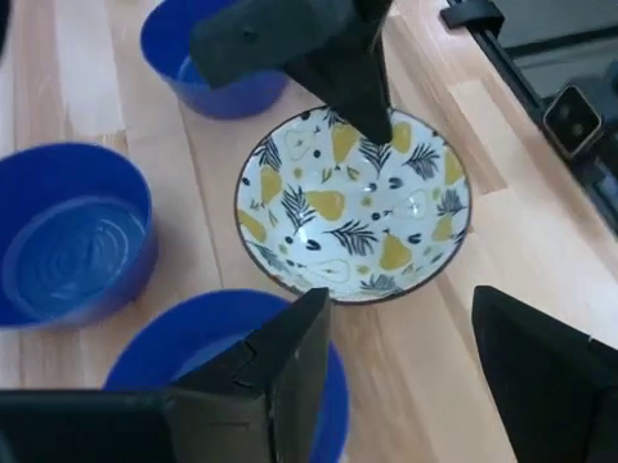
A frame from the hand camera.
side shift to align with the pear-print bowl @ (354, 206) - left 2 centimetres
distance camera to the blue bowl @ (57, 248) - 28 centimetres
the blue bowl @ (57, 248) left-right offset - left 22 centimetres
axial distance tip to the pear-print bowl @ (354, 206) - 16 centimetres
